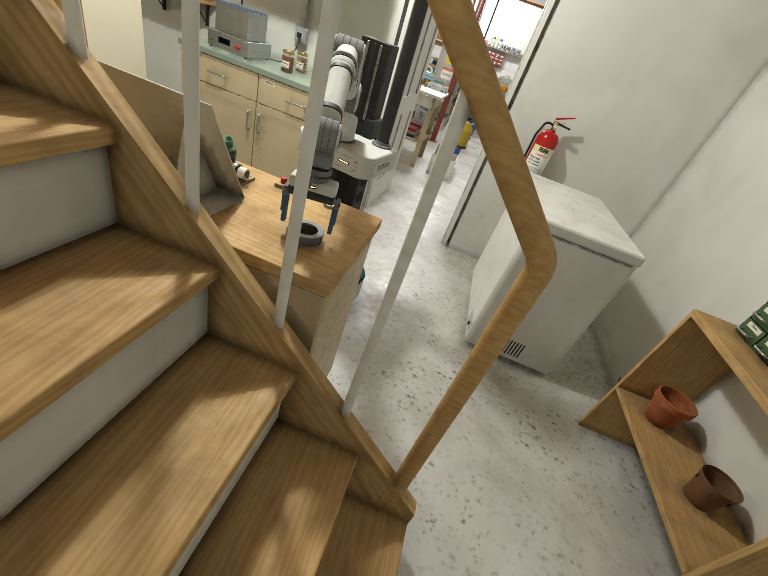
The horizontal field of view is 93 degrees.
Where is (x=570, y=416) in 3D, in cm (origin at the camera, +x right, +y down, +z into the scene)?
(98.5, 67.9, 192.1)

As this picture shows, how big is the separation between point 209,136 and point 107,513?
29.76 inches

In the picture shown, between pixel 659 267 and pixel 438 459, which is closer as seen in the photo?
pixel 438 459

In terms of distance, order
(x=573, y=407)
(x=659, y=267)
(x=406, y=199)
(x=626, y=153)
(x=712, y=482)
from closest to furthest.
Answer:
(x=712, y=482) < (x=573, y=407) < (x=659, y=267) < (x=626, y=153) < (x=406, y=199)

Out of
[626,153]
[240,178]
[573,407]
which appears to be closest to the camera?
[240,178]

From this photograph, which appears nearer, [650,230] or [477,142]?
[650,230]

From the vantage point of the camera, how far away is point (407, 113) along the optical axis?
3.320 meters

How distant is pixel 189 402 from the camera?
28.66 inches

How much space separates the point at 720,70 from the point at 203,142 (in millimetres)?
2836

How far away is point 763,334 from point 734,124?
1.552 metres

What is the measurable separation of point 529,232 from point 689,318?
1.369 m

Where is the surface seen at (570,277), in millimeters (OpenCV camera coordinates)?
(897, -50, 1749)

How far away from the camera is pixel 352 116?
142.7 centimetres

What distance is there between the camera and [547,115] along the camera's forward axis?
2441mm

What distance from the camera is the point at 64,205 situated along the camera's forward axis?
0.648 meters

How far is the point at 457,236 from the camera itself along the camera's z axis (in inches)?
119.59

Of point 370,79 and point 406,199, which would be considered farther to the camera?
point 406,199

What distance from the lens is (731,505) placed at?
4.340 ft

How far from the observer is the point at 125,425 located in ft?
2.165

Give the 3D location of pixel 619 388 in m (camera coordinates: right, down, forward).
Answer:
(1.100, 0.470, 1.700)

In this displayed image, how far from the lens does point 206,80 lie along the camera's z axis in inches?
93.49

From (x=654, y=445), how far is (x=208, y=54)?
3141 mm

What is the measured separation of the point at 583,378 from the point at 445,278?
3.571 feet
